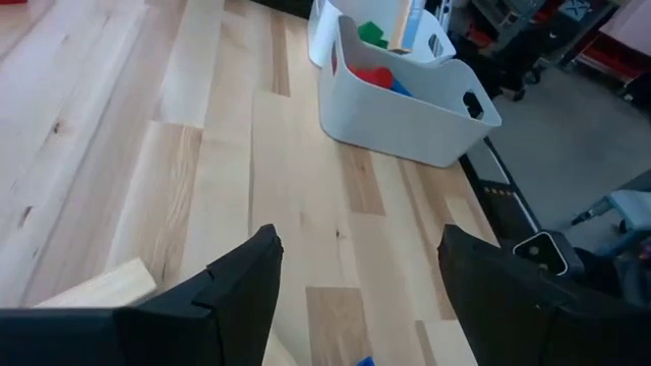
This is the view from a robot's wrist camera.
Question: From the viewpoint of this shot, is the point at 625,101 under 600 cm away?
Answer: Yep

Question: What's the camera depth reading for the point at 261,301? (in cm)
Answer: 8.4 cm

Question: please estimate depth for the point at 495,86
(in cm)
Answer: 66.4 cm

